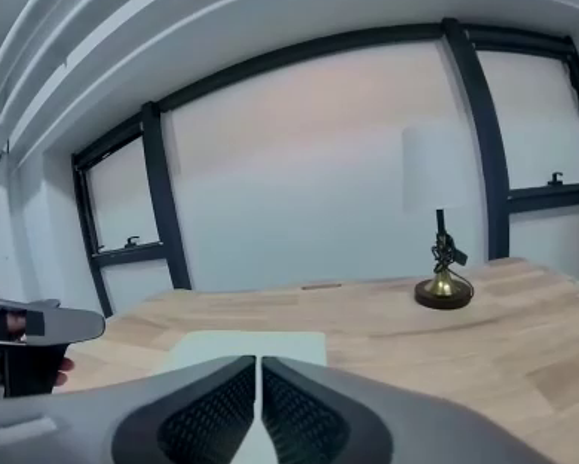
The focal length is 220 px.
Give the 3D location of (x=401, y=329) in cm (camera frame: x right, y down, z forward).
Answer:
(20.8, 17.3, 37.2)

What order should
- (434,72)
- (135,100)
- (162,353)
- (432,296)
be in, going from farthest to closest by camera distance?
(135,100) → (434,72) → (432,296) → (162,353)

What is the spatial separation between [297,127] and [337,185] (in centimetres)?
31.8

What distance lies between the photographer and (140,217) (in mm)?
1236

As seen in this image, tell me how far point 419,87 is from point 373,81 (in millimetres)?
203

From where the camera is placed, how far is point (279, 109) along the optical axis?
985mm

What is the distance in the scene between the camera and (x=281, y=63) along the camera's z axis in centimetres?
93.6

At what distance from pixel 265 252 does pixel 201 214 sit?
40.4 cm

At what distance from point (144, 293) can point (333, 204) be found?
1312 millimetres

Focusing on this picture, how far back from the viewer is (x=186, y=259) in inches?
46.94

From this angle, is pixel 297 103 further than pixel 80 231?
No

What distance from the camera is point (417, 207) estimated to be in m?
0.408

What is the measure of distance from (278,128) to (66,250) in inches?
65.84

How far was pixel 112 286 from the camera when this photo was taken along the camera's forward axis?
54.14 inches

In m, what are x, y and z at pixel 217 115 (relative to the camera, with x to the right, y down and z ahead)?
(-0.356, -0.605, 1.052)

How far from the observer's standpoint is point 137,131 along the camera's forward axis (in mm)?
1099

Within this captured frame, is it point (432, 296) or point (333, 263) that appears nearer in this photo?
point (432, 296)

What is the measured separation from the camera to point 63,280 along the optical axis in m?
1.117

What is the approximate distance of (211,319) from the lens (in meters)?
0.528

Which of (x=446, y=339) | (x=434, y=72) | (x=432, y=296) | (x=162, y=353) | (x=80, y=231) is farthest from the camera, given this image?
(x=80, y=231)

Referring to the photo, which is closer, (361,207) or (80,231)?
(361,207)

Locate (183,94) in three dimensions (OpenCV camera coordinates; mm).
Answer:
(-549, -752, 1032)

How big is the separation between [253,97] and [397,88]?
657mm
